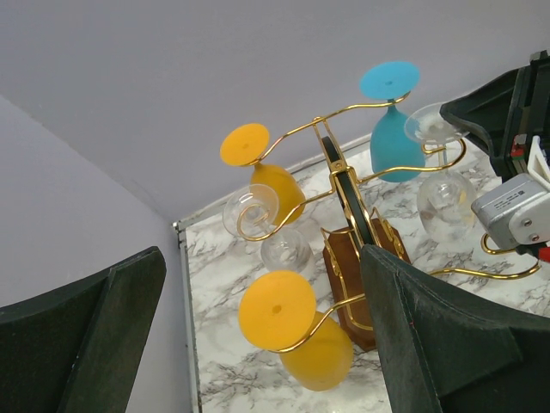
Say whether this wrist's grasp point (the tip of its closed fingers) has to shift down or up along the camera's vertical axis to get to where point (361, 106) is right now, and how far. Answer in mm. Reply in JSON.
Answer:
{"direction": "up", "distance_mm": 155}

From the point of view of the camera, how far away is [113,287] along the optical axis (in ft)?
0.334

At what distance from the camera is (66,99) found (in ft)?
1.738

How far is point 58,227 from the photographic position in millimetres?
491

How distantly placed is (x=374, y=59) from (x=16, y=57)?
560 millimetres

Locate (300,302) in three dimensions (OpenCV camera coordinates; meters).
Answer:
(0.020, 0.082, 0.303)

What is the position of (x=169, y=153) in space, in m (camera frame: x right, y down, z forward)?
(-0.214, -0.113, 0.665)

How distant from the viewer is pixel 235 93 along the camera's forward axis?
1.962 ft

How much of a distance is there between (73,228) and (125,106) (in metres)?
0.218

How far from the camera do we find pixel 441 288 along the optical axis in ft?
0.305

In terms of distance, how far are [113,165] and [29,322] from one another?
65.3 cm

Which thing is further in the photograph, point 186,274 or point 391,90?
point 186,274

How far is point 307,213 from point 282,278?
1.228 ft

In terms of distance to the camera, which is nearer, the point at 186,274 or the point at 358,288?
the point at 358,288

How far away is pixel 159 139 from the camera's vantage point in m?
0.634

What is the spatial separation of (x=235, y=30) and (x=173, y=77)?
0.413 ft

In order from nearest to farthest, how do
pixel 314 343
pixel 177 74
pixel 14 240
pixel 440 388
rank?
pixel 440 388 < pixel 314 343 < pixel 14 240 < pixel 177 74

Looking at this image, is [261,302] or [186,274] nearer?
[261,302]

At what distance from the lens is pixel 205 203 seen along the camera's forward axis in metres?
0.801

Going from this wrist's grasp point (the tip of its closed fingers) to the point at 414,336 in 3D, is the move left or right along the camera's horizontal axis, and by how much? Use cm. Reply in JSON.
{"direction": "right", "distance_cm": 4.5}

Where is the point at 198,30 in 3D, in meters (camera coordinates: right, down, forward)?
(-0.120, -0.271, 0.503)

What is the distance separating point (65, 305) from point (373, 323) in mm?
105

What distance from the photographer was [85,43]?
1.564 feet

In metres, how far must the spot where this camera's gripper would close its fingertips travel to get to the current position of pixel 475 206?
0.174

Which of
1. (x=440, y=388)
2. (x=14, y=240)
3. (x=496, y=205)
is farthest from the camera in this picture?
(x=14, y=240)

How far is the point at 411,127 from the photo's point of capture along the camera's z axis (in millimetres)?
367

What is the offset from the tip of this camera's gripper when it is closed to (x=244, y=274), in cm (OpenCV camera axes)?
(-5.9, 10.6, 51.6)
